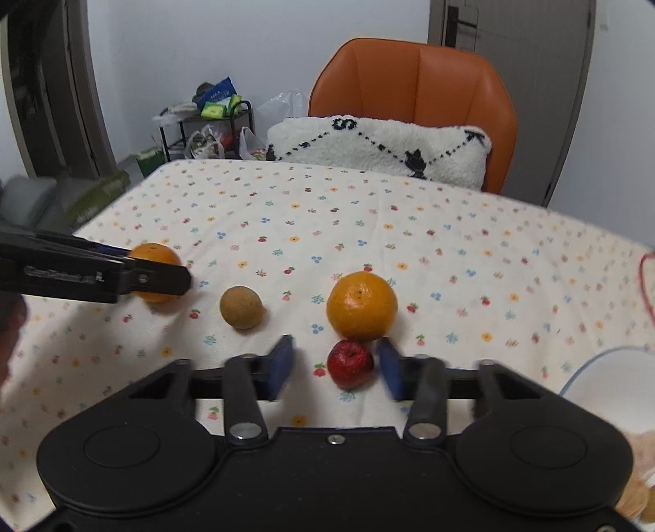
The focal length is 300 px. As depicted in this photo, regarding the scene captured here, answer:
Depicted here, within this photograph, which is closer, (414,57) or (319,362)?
(319,362)

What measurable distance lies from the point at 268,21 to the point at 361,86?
1255 millimetres

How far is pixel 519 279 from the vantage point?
0.21 metres

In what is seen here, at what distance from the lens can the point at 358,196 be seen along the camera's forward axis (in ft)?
0.96

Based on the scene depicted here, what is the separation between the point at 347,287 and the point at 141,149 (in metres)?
2.79

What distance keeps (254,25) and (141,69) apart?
1.04 m

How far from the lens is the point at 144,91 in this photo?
1.71 m

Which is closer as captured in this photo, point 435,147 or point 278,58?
point 435,147

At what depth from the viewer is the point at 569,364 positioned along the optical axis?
0.507 ft

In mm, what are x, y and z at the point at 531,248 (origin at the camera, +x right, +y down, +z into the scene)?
(182, -20, 243)

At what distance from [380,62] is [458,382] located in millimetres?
740

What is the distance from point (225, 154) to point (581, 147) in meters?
2.00

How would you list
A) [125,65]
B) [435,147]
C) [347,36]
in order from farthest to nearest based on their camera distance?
[125,65], [347,36], [435,147]

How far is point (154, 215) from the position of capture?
27.5 cm

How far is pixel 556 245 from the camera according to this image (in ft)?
0.82

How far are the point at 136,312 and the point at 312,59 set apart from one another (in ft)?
5.58

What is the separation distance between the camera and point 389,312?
16.0 centimetres

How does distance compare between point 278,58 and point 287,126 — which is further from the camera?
point 278,58

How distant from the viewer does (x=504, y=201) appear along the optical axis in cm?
30.6

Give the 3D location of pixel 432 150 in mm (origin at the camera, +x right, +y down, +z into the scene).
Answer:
(203, -252, 589)

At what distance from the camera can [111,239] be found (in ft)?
0.81

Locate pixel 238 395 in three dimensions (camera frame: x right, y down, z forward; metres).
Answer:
(-0.025, 0.032, 0.070)

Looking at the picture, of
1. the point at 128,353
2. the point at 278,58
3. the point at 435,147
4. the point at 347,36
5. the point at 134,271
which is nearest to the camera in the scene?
the point at 134,271
